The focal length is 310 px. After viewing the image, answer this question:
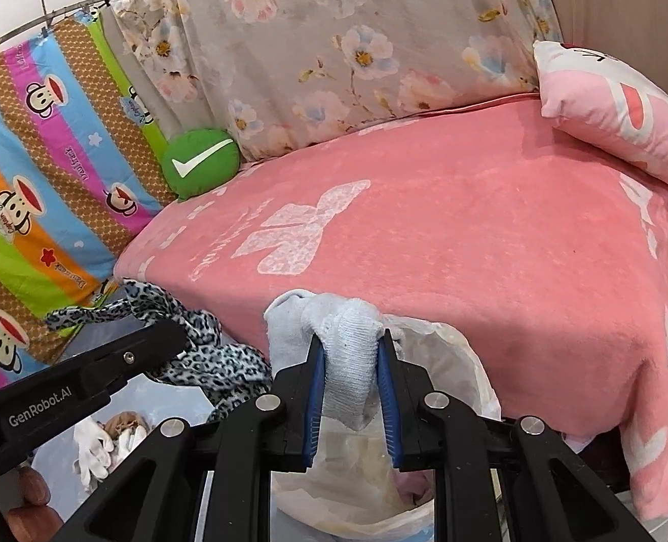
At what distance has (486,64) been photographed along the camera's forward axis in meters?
0.602

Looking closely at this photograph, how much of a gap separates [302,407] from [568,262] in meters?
0.321

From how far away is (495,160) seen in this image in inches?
18.27

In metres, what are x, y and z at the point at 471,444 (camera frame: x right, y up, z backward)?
(0.032, -0.041, -0.061)

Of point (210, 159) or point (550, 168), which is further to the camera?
point (210, 159)

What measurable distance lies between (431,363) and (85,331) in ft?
3.780

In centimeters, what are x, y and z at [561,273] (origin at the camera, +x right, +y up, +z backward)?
(23.4, -0.3, -26.4)

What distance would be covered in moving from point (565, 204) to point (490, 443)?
392mm

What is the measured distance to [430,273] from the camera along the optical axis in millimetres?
351

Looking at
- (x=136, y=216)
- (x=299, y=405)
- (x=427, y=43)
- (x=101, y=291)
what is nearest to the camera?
(x=299, y=405)

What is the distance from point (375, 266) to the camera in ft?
1.320

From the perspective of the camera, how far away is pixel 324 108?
0.927 meters

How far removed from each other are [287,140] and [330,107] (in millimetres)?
270

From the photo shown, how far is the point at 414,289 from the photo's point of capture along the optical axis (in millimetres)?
343

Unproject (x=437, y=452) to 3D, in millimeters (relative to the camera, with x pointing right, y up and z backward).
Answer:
(25, -45, -65)

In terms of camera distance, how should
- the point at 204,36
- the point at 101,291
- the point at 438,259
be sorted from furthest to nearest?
1. the point at 101,291
2. the point at 204,36
3. the point at 438,259

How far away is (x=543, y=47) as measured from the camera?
0.444 metres

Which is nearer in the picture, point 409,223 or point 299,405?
point 299,405

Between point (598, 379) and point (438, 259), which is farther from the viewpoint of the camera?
point (438, 259)

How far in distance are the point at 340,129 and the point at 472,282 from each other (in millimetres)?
830

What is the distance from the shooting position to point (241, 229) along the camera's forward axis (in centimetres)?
70.0

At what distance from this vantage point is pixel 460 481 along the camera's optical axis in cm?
5.1

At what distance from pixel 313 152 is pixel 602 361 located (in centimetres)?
92.9
